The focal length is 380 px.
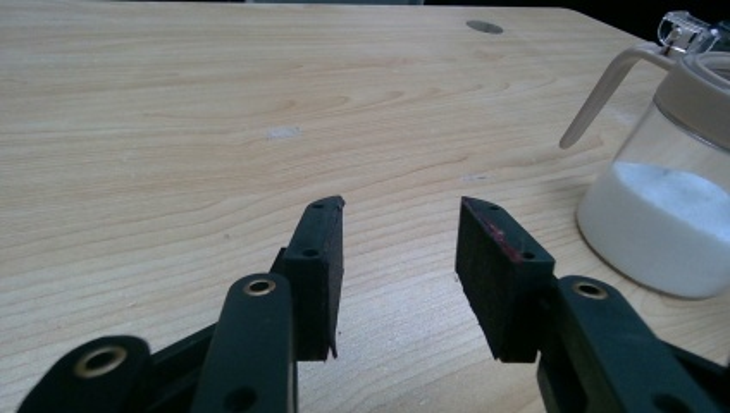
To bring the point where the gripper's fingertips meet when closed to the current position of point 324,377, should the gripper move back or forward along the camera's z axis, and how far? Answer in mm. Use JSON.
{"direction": "forward", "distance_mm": 21}

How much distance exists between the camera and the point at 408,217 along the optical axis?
0.201 metres

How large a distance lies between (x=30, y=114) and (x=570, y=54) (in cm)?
51.7

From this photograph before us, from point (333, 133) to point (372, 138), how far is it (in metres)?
0.027

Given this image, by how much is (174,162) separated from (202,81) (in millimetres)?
100

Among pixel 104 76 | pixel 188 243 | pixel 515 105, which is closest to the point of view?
pixel 188 243

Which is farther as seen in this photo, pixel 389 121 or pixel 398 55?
pixel 398 55

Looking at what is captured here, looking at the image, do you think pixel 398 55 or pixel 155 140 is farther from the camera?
pixel 398 55

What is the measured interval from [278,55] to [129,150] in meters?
0.166

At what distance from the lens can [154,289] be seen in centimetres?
15.1

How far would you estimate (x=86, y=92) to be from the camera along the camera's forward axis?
0.819 ft

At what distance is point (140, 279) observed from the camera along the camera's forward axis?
15.4 cm

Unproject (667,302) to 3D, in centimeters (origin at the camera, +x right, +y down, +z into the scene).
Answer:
(14.8, 4.7, 18.2)

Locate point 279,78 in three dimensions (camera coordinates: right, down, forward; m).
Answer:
(-0.069, -0.104, 0.300)

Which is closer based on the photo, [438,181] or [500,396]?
[500,396]

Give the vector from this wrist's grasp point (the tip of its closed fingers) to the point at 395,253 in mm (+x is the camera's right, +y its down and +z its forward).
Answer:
(5, 15, 68)

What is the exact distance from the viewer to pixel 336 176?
21.9cm

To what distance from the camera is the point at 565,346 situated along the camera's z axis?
63 millimetres

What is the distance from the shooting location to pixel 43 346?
0.425 feet

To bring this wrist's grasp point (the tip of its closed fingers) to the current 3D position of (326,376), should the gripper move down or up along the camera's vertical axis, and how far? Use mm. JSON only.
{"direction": "down", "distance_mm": 54}

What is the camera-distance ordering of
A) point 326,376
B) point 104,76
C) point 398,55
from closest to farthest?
1. point 326,376
2. point 104,76
3. point 398,55

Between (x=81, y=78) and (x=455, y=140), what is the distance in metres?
0.268

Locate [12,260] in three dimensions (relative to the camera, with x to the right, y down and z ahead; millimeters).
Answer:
(-144, 22, 152)

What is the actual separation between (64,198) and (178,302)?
8.8 centimetres

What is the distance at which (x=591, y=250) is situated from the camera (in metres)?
0.202

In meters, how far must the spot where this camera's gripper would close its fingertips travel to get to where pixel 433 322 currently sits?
0.063

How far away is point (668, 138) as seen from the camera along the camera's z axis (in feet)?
0.572
